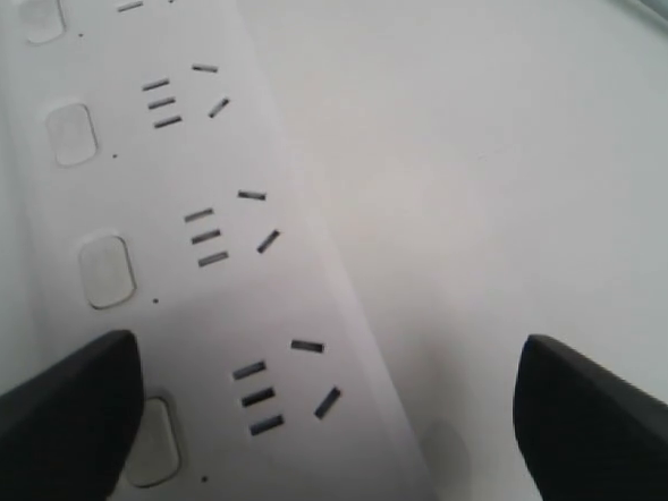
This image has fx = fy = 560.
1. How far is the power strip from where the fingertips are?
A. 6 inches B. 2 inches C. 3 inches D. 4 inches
B
